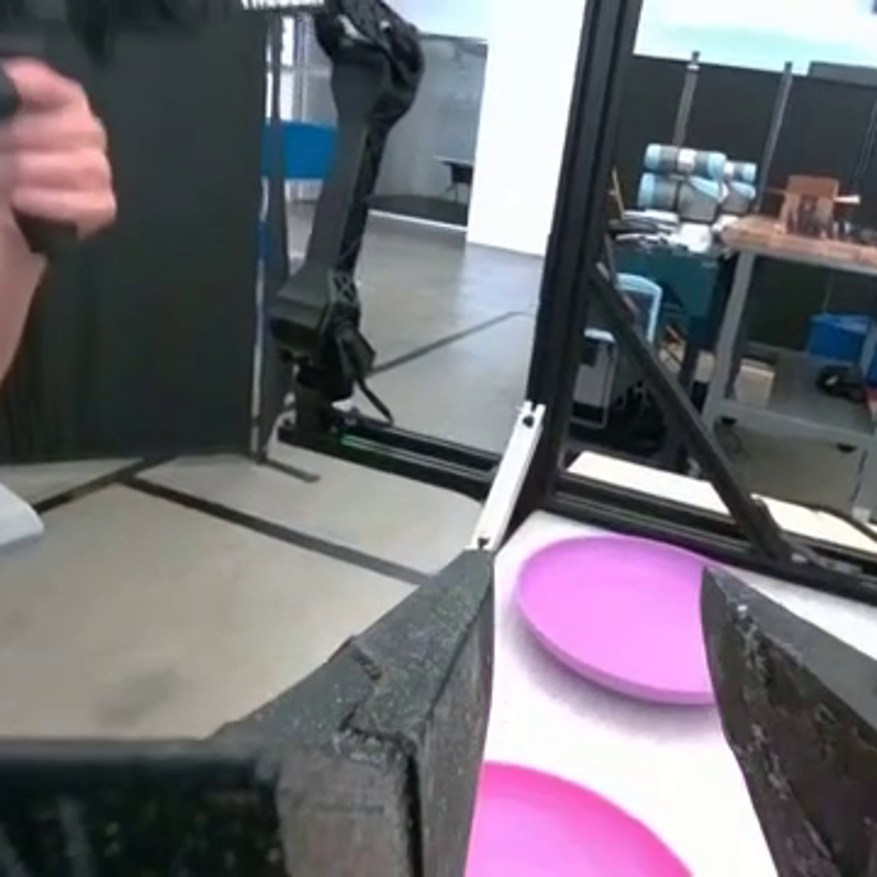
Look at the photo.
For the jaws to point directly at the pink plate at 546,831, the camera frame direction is down.
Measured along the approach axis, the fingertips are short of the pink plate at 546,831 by one hundred ninety-four millimetres.
